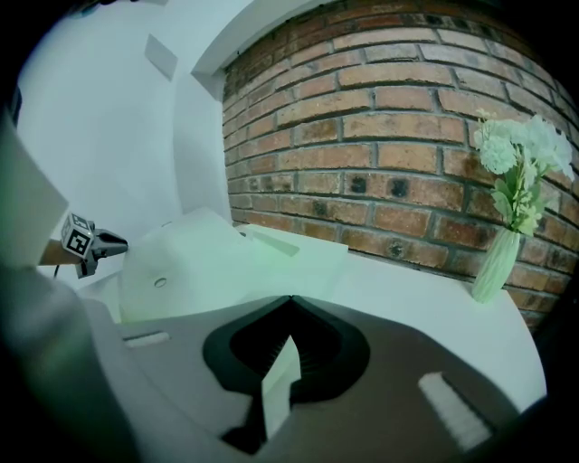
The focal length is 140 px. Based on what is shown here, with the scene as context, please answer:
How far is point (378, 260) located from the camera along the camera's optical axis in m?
0.263

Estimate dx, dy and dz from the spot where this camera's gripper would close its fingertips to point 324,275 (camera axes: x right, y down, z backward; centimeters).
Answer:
(4.6, -0.1, -5.0)

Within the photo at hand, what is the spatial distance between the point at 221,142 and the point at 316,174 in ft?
1.475

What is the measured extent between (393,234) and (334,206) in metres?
0.135

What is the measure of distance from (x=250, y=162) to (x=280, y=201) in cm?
17.7

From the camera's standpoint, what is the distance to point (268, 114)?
0.310 m

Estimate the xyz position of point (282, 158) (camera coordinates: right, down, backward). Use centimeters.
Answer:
(-2.3, -19.1, -33.2)

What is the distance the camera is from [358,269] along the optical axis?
0.246 m

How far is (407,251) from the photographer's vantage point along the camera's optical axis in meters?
0.220

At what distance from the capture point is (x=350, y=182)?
0.254 meters

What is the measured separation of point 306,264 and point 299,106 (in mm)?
349

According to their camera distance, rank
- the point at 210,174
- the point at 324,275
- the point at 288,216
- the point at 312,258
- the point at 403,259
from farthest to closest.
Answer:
the point at 210,174 → the point at 288,216 → the point at 403,259 → the point at 312,258 → the point at 324,275

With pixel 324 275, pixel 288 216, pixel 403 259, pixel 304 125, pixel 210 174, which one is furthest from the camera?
pixel 210 174

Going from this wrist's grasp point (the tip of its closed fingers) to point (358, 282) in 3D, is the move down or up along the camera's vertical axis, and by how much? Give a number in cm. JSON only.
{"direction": "down", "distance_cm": 3.6}

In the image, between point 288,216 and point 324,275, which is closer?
point 324,275

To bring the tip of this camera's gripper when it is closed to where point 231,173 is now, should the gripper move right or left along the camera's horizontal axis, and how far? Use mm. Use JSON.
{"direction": "left", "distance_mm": 230}

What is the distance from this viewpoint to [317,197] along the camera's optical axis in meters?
0.309

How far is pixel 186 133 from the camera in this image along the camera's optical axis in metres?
0.362

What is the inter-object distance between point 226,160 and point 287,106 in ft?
1.076

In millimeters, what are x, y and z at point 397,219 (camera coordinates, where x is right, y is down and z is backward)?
(200, -23, -219)

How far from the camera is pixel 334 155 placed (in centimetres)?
25.5

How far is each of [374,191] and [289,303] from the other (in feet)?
0.810

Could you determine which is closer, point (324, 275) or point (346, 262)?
point (324, 275)

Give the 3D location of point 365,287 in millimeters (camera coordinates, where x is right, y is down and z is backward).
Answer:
(125, 93, -204)

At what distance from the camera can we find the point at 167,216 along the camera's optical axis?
408 millimetres

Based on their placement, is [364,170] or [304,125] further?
[304,125]

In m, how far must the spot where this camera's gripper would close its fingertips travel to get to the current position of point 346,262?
0.202
